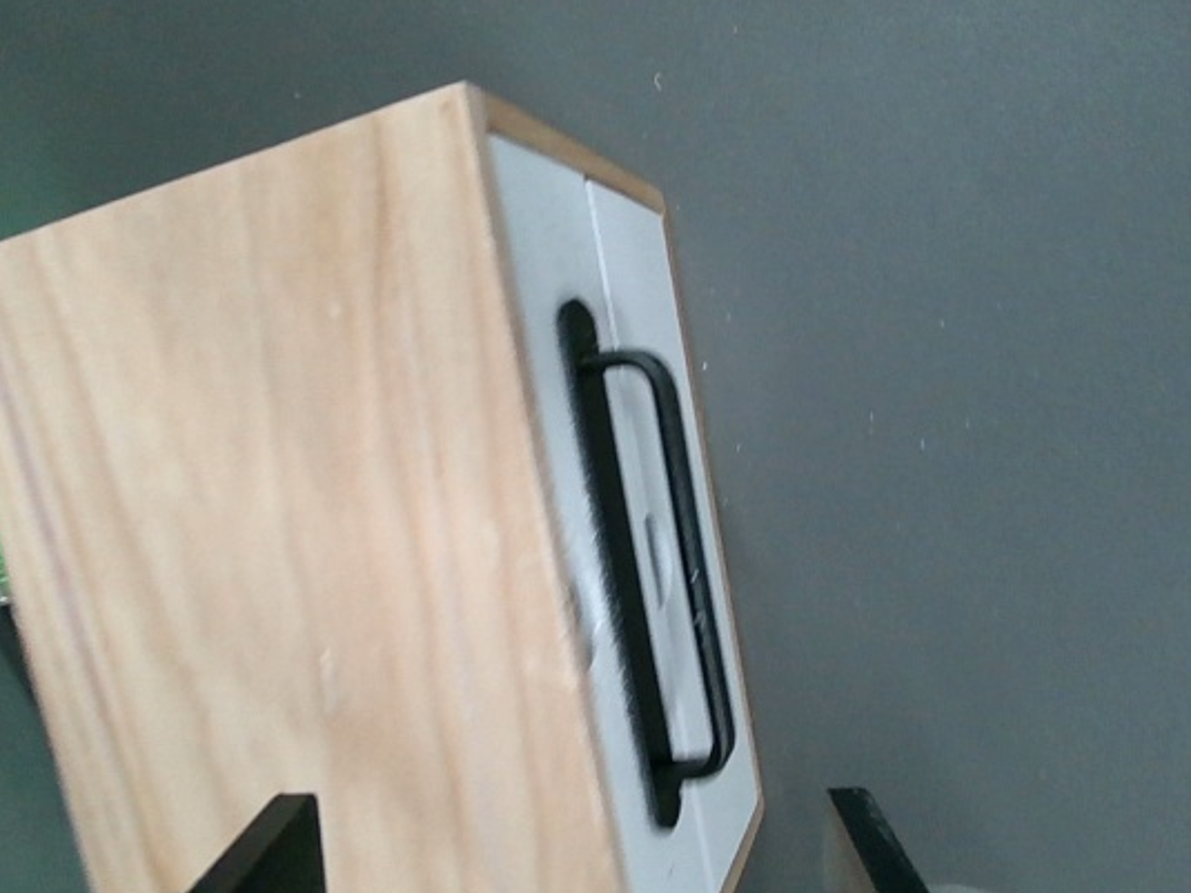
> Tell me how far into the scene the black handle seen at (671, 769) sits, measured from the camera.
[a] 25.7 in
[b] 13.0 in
b
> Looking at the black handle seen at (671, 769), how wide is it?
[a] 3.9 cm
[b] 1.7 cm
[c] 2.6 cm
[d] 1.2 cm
a
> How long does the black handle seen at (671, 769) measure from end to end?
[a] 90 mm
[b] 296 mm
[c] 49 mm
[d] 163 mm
d
